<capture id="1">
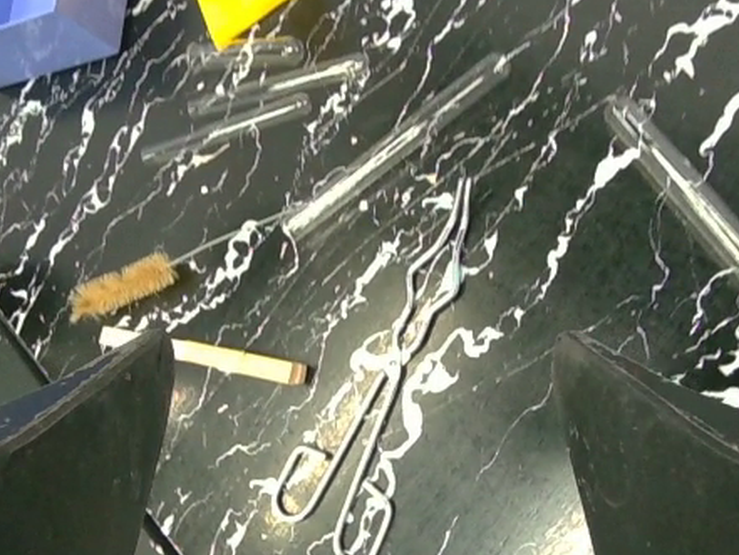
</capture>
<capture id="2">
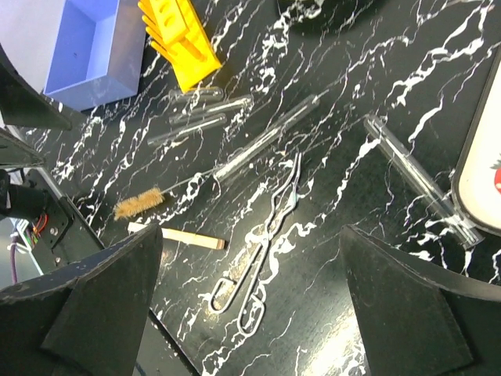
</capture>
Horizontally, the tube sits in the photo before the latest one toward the right.
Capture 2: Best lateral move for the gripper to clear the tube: left.
